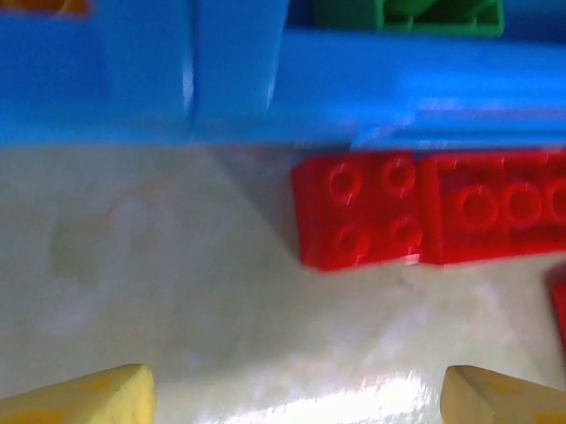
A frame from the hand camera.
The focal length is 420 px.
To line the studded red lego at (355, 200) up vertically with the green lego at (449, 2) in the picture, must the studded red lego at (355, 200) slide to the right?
yes
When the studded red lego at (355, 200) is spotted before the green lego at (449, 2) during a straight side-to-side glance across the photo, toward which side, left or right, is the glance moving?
right
